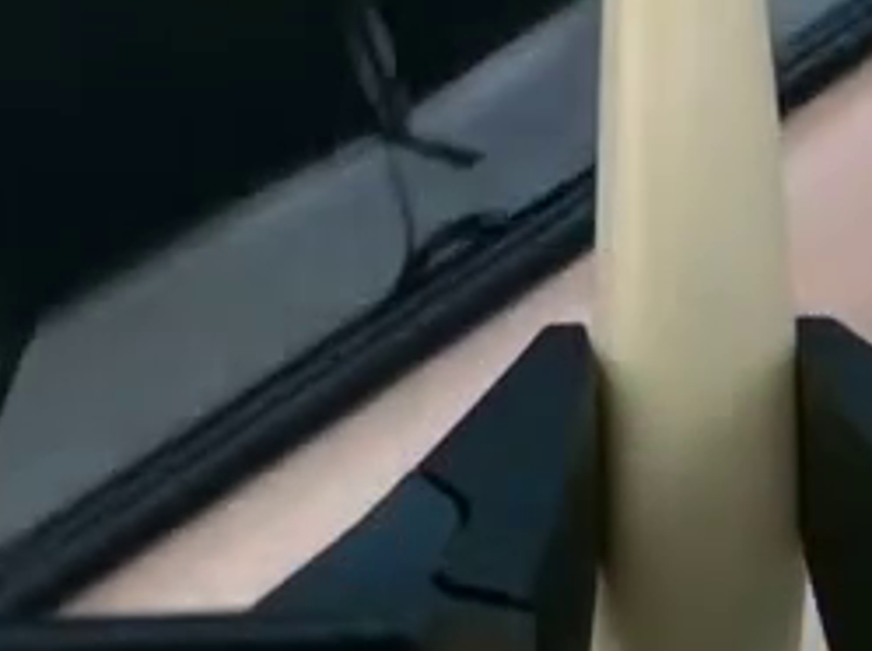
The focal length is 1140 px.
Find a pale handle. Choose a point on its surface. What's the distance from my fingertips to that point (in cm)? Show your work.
Where the fingertips would meet: at (678, 361), depth ≈ 11.0 cm
Pale handle: at (698, 624), depth ≈ 9.8 cm
Forward = object depth - fingertip depth = 9.8 - 11.0 = -1.2 cm
Right of the fingertips ≈ 0.1 cm
Down from the fingertips ≈ 2.1 cm
Distance = √(forward² + right² + down²) = √((-1.2)² + 0.1² + 2.1²) = 2.4 cm
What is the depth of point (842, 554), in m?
0.087
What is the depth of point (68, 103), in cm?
204.4
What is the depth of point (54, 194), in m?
2.082
